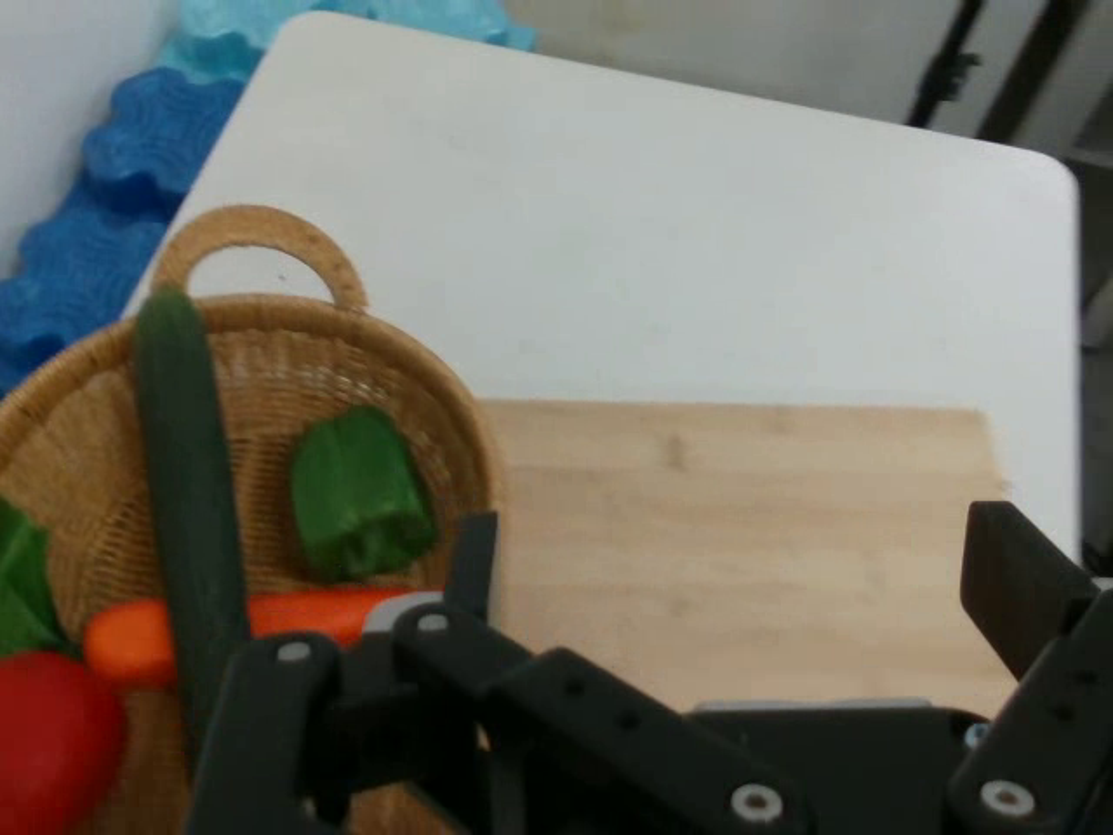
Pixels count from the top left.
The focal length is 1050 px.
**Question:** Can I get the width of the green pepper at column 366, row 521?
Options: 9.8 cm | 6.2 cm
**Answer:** 6.2 cm

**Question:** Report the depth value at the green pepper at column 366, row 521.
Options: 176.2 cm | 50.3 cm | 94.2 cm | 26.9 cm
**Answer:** 50.3 cm

